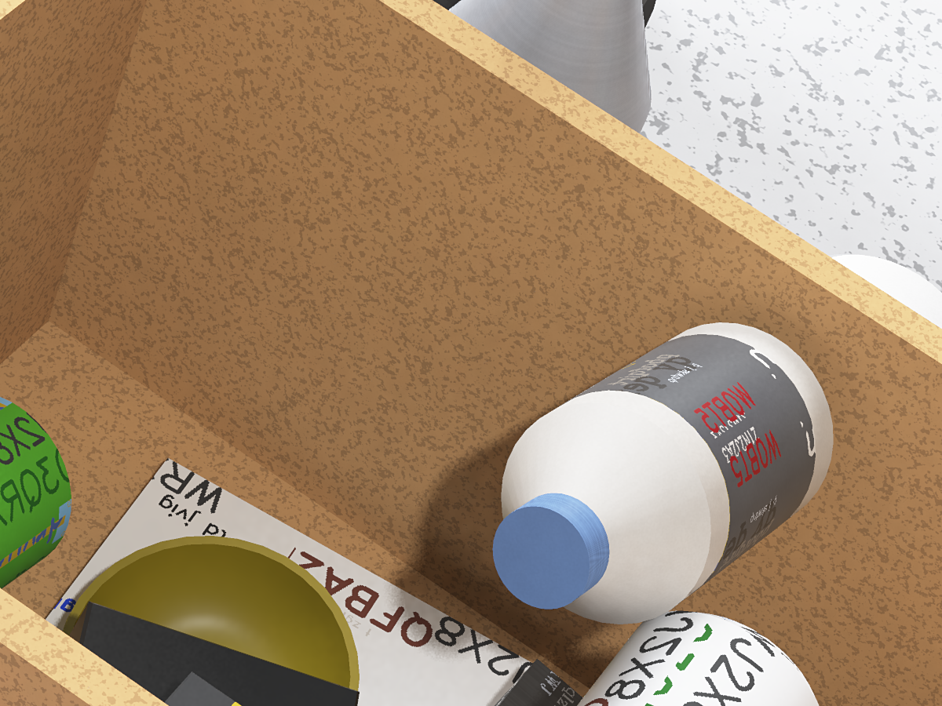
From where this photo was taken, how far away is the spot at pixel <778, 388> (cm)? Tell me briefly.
Approximately 101.3 cm.
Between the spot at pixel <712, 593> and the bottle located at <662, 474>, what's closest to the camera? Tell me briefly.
The bottle located at <662, 474>, it seems.
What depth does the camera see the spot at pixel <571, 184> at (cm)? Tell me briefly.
I'd estimate 106.2 cm.
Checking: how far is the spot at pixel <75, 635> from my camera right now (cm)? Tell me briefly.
That's 103.1 cm.
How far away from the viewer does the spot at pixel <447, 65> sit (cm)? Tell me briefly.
106.1 cm.
